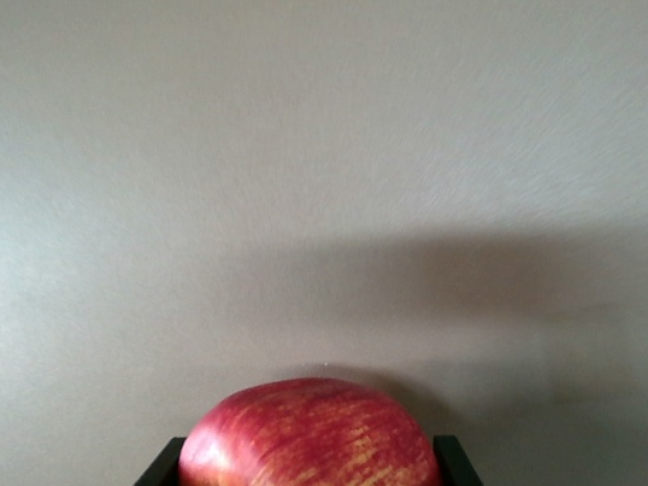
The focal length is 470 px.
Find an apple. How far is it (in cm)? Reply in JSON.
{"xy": [300, 468], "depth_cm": 10.7}
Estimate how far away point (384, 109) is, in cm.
15.6
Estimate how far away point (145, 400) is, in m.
0.199
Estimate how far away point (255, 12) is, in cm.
16.5
